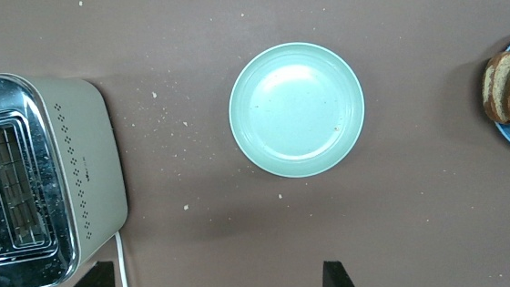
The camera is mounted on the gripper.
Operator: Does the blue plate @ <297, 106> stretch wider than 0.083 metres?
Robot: Yes
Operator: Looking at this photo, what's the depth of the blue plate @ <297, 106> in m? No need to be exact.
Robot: 0.54
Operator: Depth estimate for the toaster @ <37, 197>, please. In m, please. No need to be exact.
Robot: 0.38
